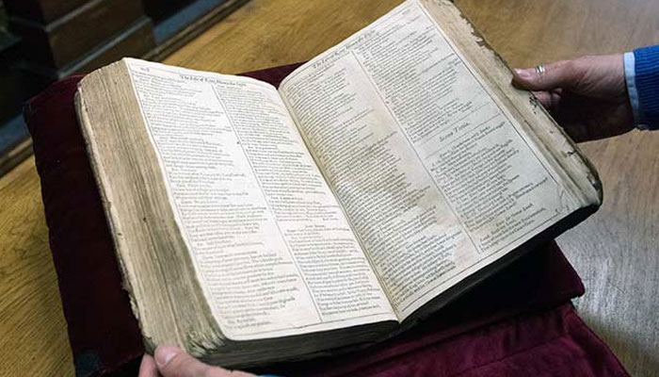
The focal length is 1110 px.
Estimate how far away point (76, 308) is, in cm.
102.1
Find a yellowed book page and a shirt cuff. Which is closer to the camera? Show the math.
Yellowed book page: pixel (253, 206), depth ~ 101.7 cm
Shirt cuff: pixel (633, 88), depth ~ 116.8 cm
Compare the depths: 101.7 < 116.8
Closer: yellowed book page
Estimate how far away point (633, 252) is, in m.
1.23
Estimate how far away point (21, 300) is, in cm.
116.3
